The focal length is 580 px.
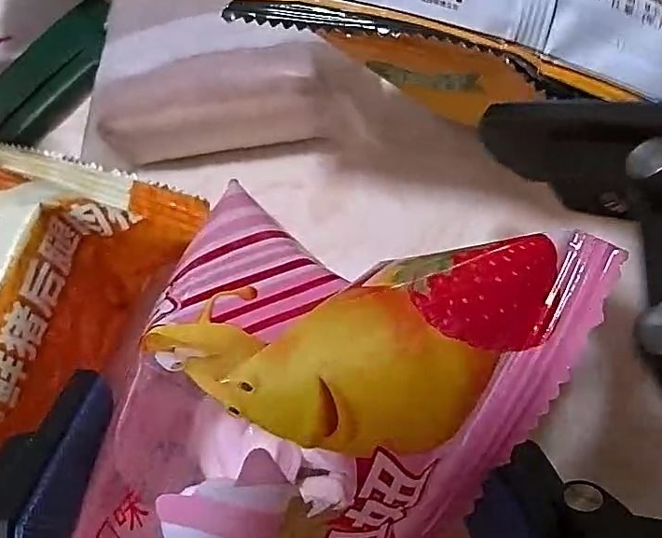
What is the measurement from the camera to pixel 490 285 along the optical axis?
8.6 cm

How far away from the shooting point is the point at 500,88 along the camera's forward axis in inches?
5.37

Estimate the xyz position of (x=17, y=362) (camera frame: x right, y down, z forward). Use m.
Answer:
(-0.077, 0.024, 0.126)

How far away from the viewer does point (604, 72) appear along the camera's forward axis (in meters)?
0.119

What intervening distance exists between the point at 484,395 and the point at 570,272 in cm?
2.2

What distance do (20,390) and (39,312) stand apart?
2.1 cm

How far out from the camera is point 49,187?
0.142m

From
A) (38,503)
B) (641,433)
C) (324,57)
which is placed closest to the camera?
(38,503)

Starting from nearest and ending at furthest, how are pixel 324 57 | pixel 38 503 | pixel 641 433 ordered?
pixel 38 503 → pixel 641 433 → pixel 324 57

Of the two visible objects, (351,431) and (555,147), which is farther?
(555,147)

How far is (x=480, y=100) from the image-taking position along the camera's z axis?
0.148 metres

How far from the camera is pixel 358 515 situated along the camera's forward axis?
0.082 m

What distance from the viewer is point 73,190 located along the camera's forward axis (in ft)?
0.475

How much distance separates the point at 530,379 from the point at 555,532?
23 mm

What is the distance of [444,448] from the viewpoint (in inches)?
3.24

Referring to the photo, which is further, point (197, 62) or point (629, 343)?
point (197, 62)

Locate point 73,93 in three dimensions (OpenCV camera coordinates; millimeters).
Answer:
(-110, -75, 221)

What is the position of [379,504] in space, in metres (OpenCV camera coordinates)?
(0.008, 0.036, 0.082)

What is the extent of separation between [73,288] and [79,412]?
0.178ft

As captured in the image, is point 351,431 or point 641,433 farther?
point 641,433

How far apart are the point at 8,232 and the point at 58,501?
78 mm

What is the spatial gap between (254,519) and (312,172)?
0.426ft

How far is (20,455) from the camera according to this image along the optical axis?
83 mm
